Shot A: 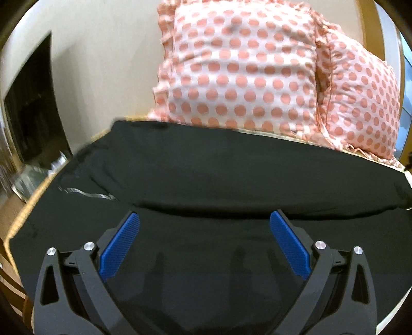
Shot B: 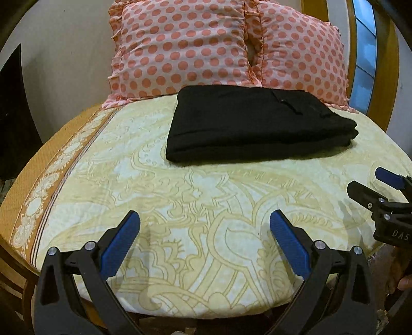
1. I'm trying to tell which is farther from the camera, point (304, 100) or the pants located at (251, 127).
point (304, 100)
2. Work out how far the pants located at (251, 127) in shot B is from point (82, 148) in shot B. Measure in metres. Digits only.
0.261
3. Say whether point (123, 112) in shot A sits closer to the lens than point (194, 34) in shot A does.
No
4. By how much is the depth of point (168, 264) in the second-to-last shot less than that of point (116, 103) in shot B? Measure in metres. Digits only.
0.280
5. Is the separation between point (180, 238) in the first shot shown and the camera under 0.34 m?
Yes
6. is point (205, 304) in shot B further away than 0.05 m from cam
Yes
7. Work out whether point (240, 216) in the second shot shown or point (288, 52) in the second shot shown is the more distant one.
point (288, 52) in the second shot shown
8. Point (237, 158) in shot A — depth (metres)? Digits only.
0.232
